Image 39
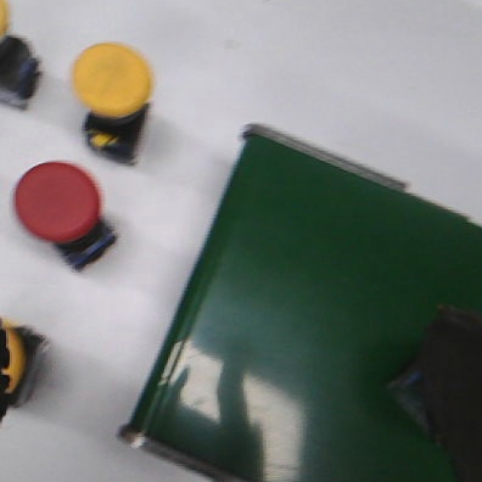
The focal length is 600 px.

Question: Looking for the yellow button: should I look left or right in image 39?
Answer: left

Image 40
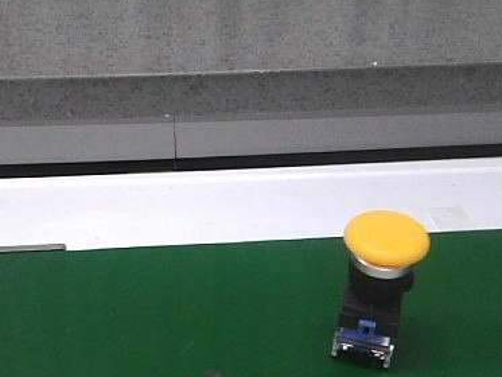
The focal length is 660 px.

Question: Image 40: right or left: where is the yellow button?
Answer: right

